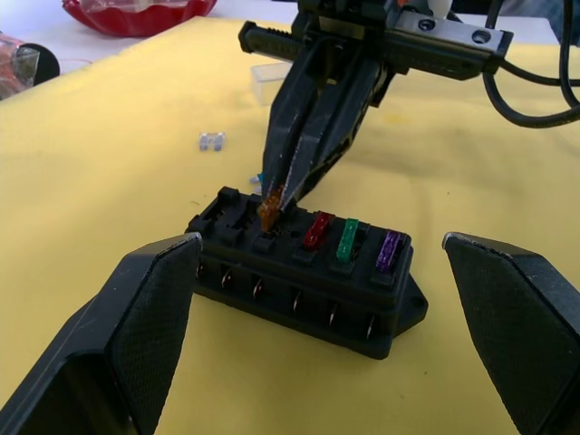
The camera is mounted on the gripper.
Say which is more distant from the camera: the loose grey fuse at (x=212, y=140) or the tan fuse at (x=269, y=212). loose grey fuse
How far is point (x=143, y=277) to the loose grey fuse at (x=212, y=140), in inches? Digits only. 7.8
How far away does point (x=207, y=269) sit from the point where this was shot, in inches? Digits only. 5.8
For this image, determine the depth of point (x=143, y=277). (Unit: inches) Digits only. 2.7
